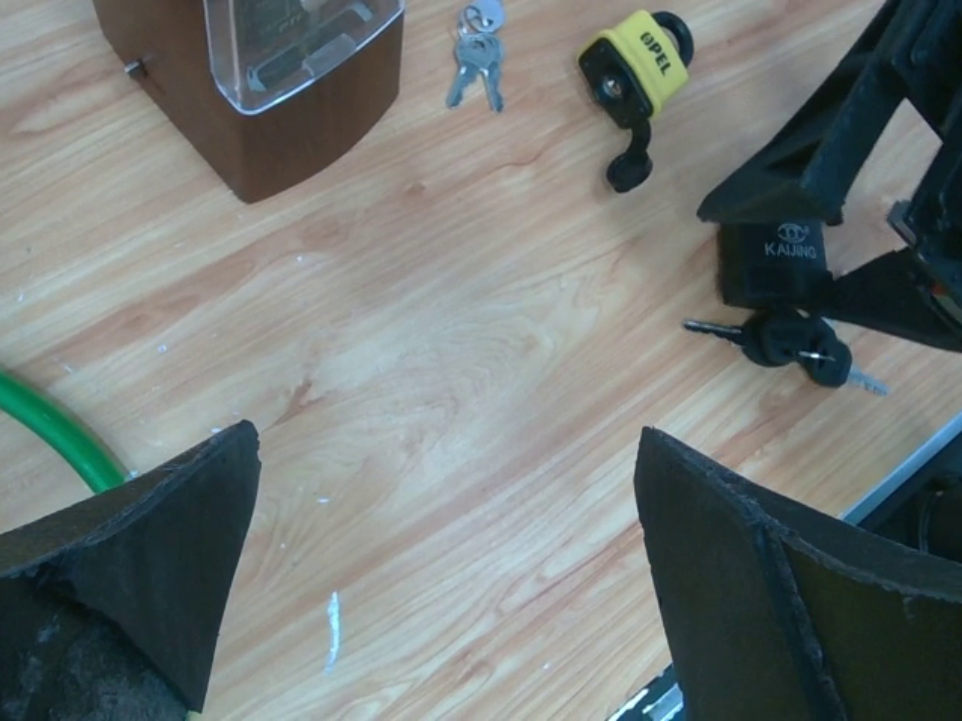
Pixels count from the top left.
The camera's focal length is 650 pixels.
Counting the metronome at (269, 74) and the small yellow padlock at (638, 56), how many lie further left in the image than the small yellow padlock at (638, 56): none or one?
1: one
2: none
1

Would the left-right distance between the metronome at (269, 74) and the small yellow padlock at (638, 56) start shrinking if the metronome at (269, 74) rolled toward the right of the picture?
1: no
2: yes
2

